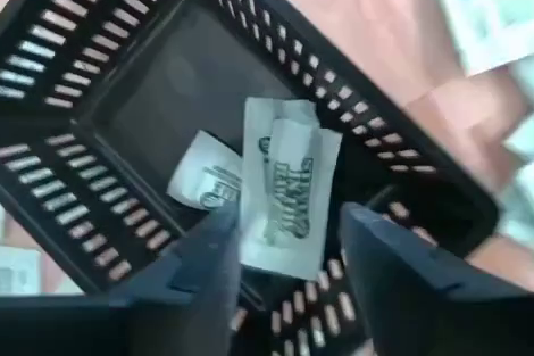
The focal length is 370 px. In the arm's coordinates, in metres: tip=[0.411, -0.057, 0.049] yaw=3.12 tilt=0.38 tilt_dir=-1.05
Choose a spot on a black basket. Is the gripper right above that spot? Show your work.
Black basket: pixel (144, 33)
Spot straight below the gripper: (307, 194)
Gap right in the picture ~ -0.074 m
Gap up in the picture ~ 0.069 m
Picture right, in the arm's axes = (cos(yaw), sin(yaw)) = (cos(3.12), sin(3.12)) = (-1.000, 0.022)
Picture up, in the arm's axes = (-sin(yaw), cos(yaw)) = (-0.022, -1.000)
Move = gap right * picture right + gap up * picture up = -0.074 * (-1.000, 0.022) + 0.069 * (-0.022, -1.000) = (0.072, -0.071) m
Goal = tip + move = (0.411, -0.057) + (0.072, -0.071) = (0.483, -0.128) m
Distance to move = sqrt(0.072**2 + (-0.071)**2) = 0.101 m
Lined up (within 0.02 m)? 0.101 >= 0.02, so no
